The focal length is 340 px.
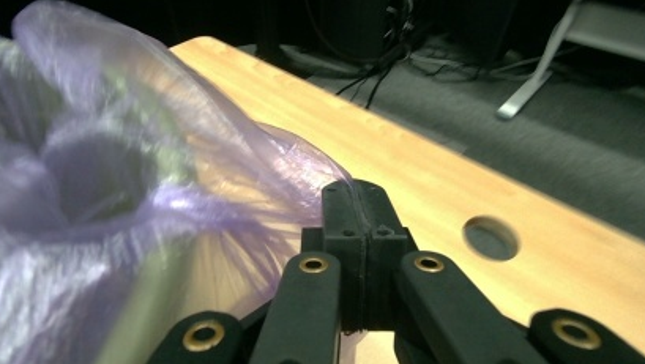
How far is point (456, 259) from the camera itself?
0.299 meters

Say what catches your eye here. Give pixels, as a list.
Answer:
- bag [147, 172]

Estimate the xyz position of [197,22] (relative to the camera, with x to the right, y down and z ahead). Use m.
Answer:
(-0.522, -0.667, 1.422)

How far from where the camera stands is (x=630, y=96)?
1.633 m

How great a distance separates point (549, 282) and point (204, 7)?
60.64 inches

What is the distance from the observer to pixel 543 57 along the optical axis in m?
1.576

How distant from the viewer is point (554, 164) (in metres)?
1.315

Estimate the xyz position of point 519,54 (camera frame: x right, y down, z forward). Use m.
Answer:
(0.999, -0.648, 1.729)

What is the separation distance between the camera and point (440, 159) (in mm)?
385

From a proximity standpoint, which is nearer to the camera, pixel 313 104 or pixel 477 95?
pixel 313 104

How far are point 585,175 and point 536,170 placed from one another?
17.6 centimetres

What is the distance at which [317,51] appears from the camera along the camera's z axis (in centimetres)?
163.5

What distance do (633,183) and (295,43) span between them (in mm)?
1484

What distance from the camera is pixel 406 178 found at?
36.4 cm

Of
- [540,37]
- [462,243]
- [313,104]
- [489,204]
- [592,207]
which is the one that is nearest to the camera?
[462,243]

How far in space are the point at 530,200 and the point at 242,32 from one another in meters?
1.555

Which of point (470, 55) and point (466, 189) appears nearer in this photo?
point (466, 189)

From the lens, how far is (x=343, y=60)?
1.640 m
